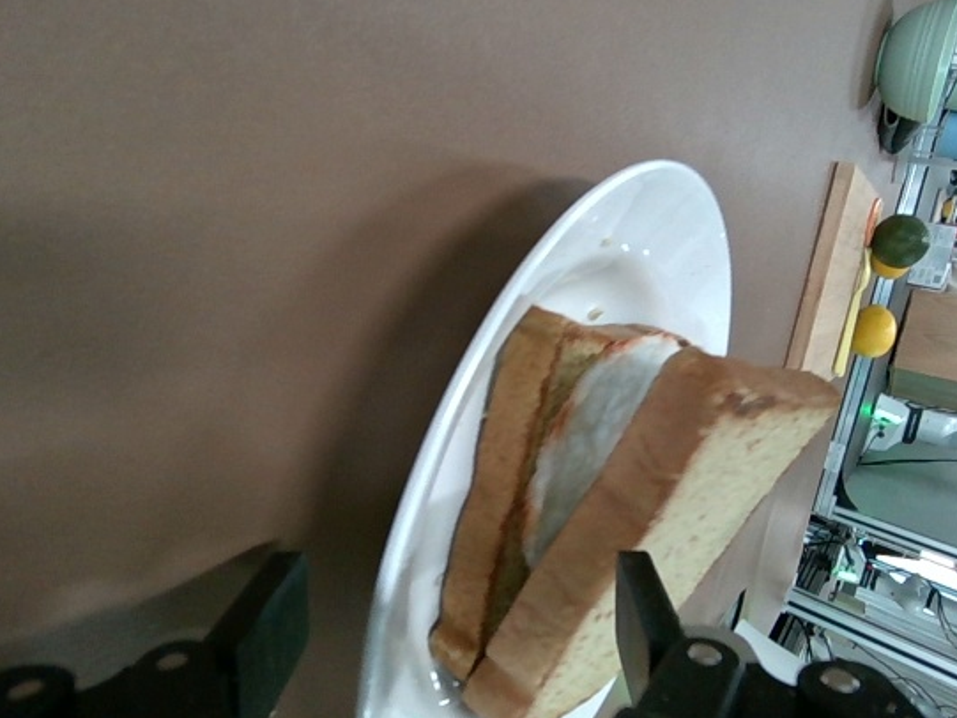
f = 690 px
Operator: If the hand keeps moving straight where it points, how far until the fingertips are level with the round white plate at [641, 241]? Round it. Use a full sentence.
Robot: Looking down the gripper's axis, the fingertips are behind the round white plate at [641, 241] by 3 in.
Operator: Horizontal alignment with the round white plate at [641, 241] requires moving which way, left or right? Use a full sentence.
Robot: From the hand's current position, the round white plate at [641, 241] is to the right.
